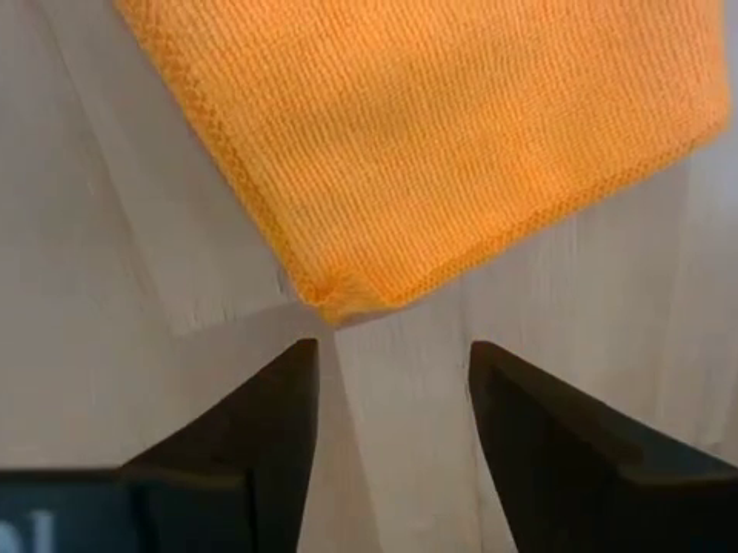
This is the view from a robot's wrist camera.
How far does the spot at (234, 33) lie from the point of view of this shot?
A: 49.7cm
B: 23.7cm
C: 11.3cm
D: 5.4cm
C
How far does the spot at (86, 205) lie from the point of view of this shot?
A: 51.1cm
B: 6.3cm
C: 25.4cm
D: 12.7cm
D
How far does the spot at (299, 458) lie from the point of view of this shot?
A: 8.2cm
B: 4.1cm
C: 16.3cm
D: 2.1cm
A
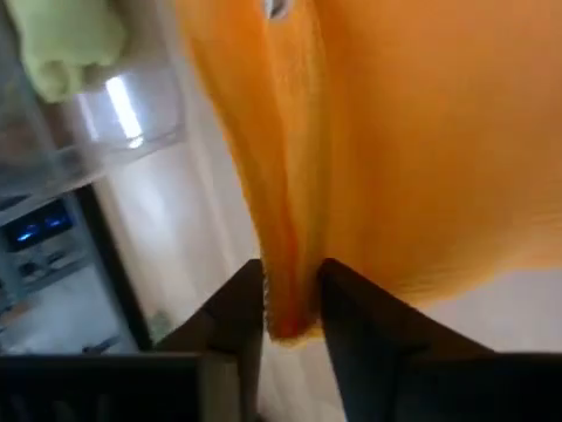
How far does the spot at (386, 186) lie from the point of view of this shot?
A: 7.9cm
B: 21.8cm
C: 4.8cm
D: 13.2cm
D
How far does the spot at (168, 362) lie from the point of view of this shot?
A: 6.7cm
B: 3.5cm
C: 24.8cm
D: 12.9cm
B
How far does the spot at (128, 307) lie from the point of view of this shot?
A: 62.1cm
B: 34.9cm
B
